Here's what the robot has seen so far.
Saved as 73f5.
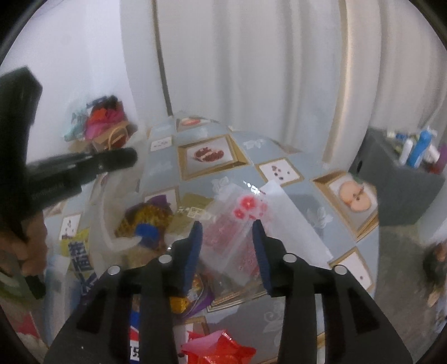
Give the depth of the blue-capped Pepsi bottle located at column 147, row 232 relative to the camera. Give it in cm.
17.5cm
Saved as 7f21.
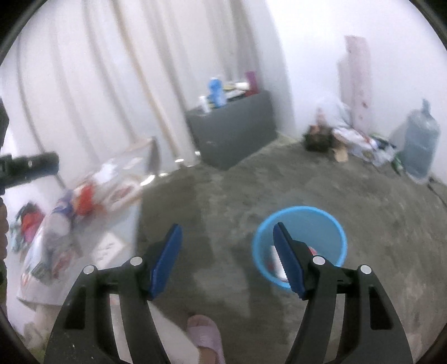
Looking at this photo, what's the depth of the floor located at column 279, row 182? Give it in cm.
88.3cm
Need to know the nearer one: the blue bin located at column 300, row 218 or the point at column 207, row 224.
the blue bin located at column 300, row 218
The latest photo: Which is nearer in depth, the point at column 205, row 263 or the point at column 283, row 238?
the point at column 283, row 238
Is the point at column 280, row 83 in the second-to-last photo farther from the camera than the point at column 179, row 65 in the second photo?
no
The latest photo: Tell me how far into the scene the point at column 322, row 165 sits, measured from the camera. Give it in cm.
89.0cm
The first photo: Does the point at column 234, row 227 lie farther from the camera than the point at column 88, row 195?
no
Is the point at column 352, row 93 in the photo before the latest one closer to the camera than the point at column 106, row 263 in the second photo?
no
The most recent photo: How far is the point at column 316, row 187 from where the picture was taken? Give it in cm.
77.8cm
